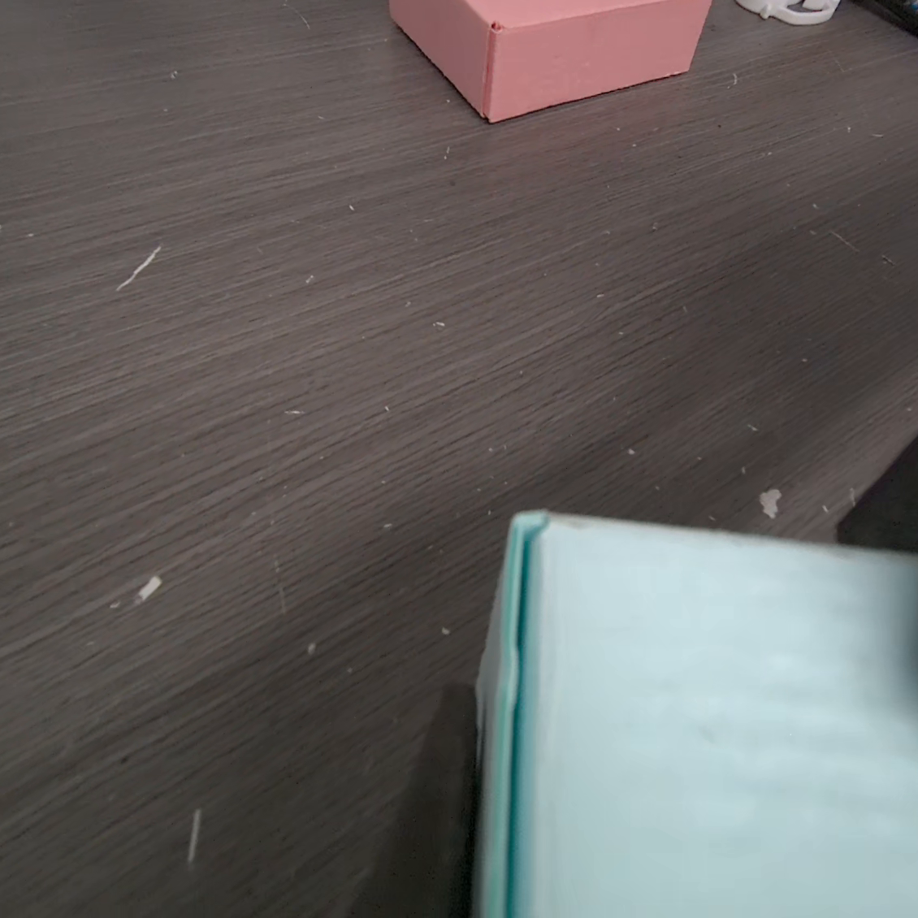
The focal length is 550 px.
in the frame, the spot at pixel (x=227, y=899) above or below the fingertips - Below.
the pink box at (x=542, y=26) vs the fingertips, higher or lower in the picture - Higher.
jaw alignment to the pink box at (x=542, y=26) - 2.5 cm to the right and 12.4 cm up.
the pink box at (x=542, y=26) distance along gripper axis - 24.5 cm.
